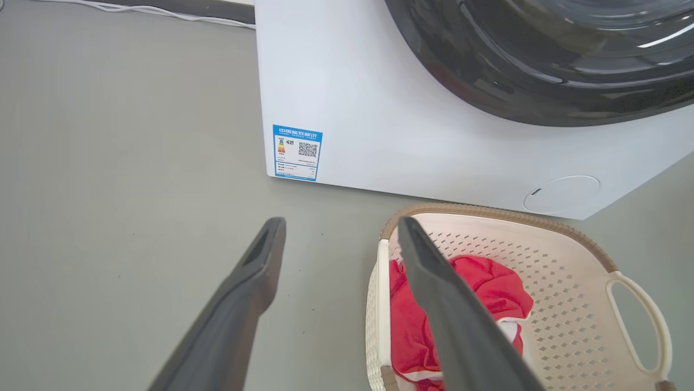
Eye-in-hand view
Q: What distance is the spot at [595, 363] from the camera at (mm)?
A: 312
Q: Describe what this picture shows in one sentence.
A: A gripper reaches over a grey floor toward a light-coloured laundry basket holding red fabric, in front of a white washing machine with a dark round door.
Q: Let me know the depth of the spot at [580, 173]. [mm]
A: 404
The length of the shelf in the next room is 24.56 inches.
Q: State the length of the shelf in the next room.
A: The shelf in the next room is 24.56 inches long.
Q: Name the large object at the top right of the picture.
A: A washing machine
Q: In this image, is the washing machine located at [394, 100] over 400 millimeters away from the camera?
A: no
